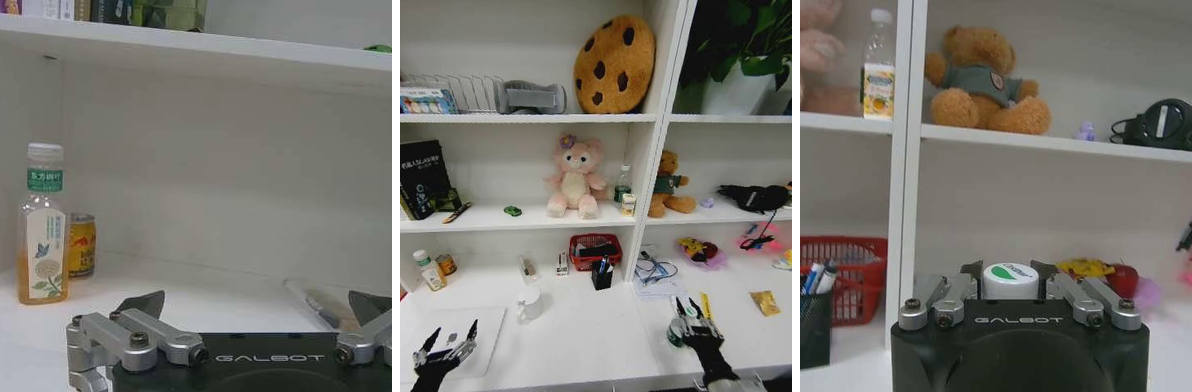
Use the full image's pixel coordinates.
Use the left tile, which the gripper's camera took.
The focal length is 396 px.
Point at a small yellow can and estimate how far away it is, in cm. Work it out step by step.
Position in the image: (80, 247)
Edge pixels: (80, 277), (83, 214)
Span in the image = √((83 − 80)² + (277 − 214)²) = 63 px
Physical span ≈ 9.5 cm
Depth = focal length × physical span / span in the image = 396 × 9.5 / 63 = 59.7 cm
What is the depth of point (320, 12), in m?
0.620
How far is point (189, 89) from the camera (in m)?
0.659
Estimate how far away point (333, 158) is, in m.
0.657
